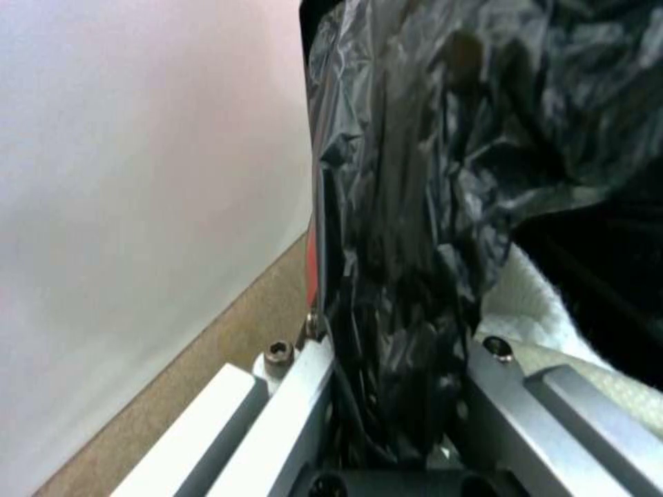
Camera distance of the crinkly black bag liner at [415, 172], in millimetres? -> It's about 65 mm away.
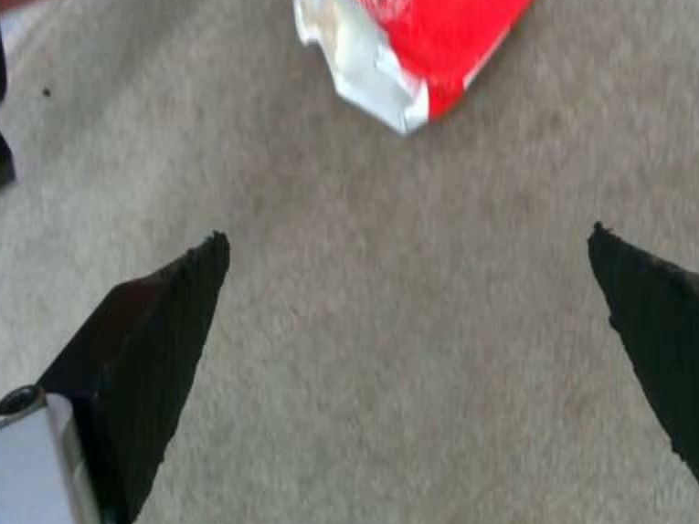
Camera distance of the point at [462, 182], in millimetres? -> It's about 256 mm away.
